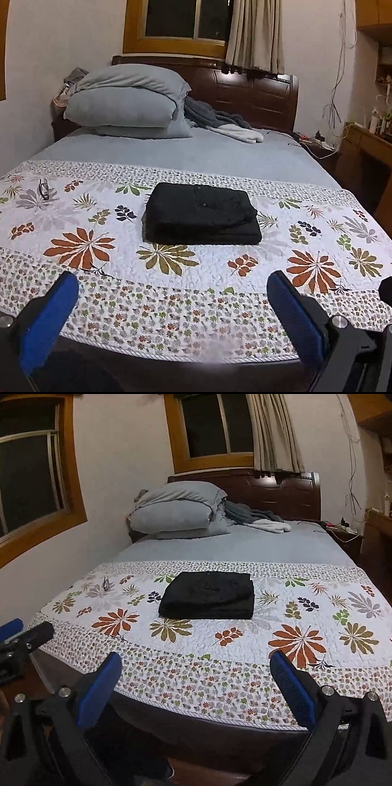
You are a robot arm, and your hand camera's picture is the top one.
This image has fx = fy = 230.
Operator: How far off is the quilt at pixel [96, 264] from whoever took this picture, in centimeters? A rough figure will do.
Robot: About 48 centimeters
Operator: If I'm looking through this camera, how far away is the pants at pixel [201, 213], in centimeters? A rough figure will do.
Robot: About 62 centimeters
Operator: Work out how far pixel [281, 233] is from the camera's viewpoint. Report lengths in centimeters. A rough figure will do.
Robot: About 68 centimeters
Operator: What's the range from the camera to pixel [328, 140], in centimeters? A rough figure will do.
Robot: About 224 centimeters
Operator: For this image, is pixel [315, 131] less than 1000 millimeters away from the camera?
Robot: No
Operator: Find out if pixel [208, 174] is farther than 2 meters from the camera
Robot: No
